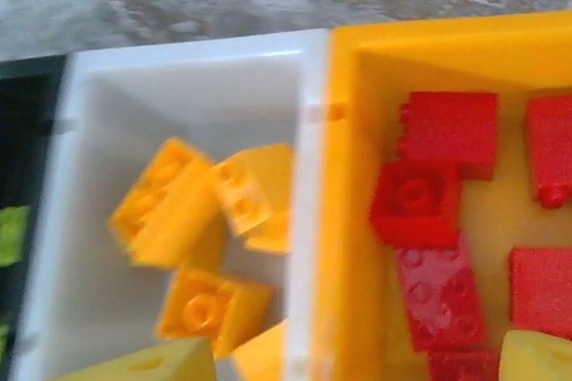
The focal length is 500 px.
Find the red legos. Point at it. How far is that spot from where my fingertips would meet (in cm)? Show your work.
Where the fingertips would meet: at (357, 358), depth: about 9.3 cm
Red legos: at (440, 291), depth: about 21.0 cm
Forward = object depth - fingertip depth = 21.0 - 9.3 = 11.7 cm
Right of the fingertips: about 3.6 cm
Down from the fingertips: about 1.6 cm
Distance = sqrt(forward^2 + right^2 + down^2) = sqrt(11.7^2 + 3.6^2 + 1.6^2) = 12.3 cm
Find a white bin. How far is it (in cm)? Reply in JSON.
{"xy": [185, 74], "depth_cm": 21.3}
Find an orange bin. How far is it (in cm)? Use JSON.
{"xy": [491, 36], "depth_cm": 17.4}
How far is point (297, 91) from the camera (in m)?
0.222
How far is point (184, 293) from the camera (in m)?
0.219
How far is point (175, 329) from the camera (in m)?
0.218
